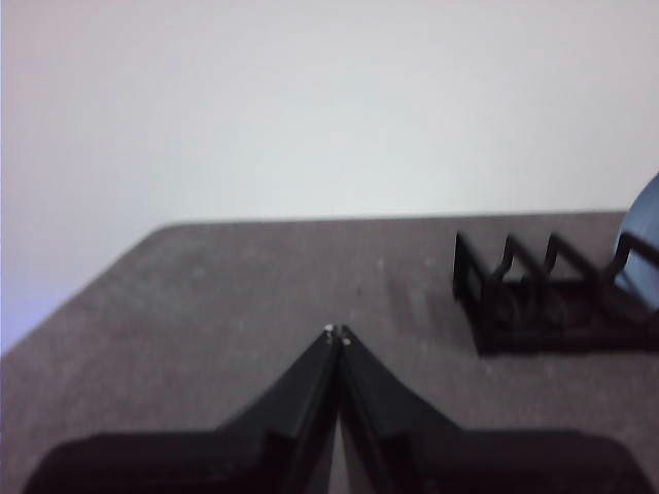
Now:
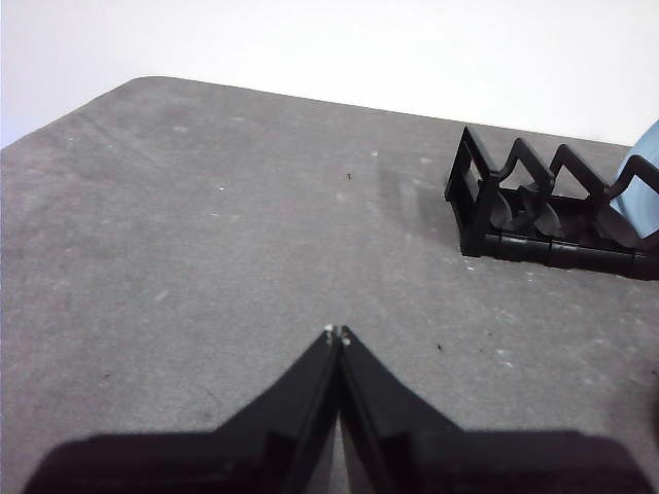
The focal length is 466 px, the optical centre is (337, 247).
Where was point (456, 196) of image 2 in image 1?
[463, 295]
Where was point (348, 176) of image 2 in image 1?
[358, 292]
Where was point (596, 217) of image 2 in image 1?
[603, 296]
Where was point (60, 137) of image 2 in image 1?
[91, 301]
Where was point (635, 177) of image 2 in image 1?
[632, 250]
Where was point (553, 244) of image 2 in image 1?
[564, 333]
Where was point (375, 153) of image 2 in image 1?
[381, 263]
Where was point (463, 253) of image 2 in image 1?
[480, 355]
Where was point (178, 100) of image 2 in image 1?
[195, 243]
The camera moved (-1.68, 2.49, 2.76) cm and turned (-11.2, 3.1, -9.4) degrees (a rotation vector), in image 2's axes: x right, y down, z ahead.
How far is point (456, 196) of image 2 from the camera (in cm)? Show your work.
Match in image 1: (463, 295)
Lens distortion: small
Without the rotation = (463, 295) rotated by (11.2, -3.1, 9.4) degrees = (434, 222)
Parallax in y = 222 - 196 = 26 px
Pixels from centre = 222 - 247 = -25 px
Depth = (focal length * move down - pixels from centre * move ahead) / parallax = (466 * 2.49 - (-25) * 2.76) / 26 = (1160.34 - (-69)) / 26 = 1229.34 / 26 = 47.3 cm
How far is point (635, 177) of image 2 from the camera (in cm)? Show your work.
Match in image 1: (632, 250)
Lens distortion: small
Without the rotation = (632, 250) rotated by (11.2, -3.1, 9.4) degrees = (603, 205)
Parallax in x = 603 - 635 = -32 px
Pixels from centre = 603 - 337 = 266 px
Depth = (focal length * move right - pixels from centre * move ahead) / parallax = (466 * (-1.68) - 266 * 2.76) / (-32) = (-782.88 - 734.16) / (-32) = -1517.04 / (-32) = 47.4 cm
